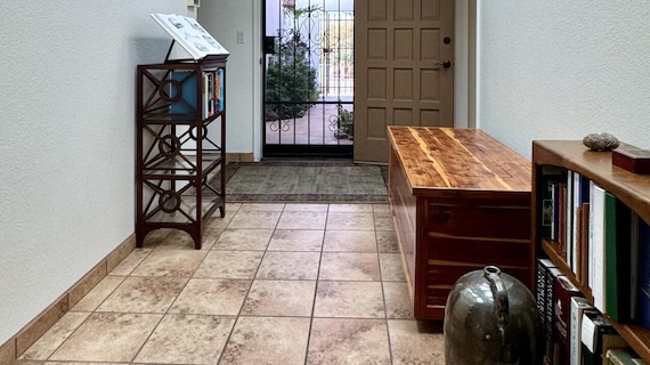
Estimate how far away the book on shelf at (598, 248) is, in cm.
118.5
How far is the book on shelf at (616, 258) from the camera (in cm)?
113.4
